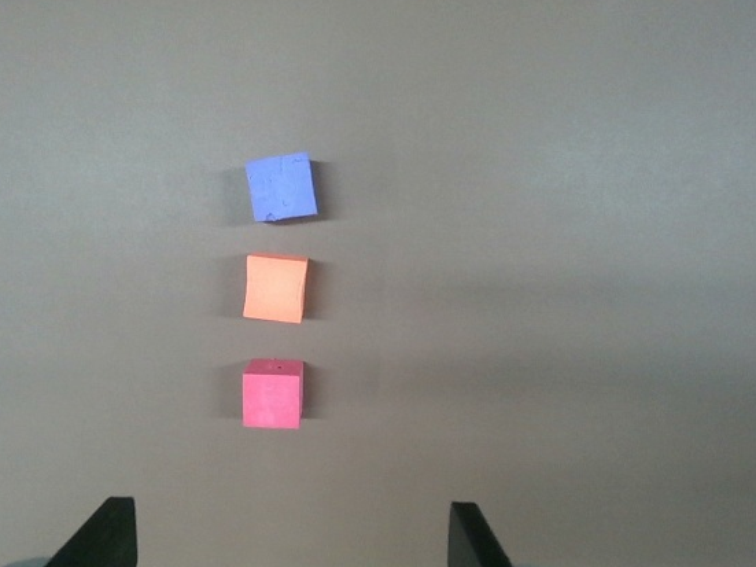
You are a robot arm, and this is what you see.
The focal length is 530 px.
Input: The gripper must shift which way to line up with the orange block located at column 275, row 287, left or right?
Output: Left.
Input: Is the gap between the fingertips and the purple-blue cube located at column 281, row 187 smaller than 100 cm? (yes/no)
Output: Yes.
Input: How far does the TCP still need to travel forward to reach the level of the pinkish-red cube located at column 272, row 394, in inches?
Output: 15.4 in.
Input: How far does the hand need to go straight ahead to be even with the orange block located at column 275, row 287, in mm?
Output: 382 mm.
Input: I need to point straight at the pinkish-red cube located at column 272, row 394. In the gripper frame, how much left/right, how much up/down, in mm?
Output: 47 mm left, 39 mm down.
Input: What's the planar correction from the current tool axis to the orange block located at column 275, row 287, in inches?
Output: 1.7 in left, 2.9 in up.
